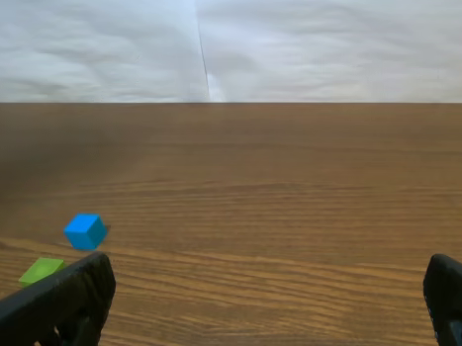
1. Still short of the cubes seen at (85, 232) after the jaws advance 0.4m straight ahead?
no
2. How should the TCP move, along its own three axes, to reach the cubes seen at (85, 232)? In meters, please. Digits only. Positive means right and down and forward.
[-0.191, 0.138, 0.185]
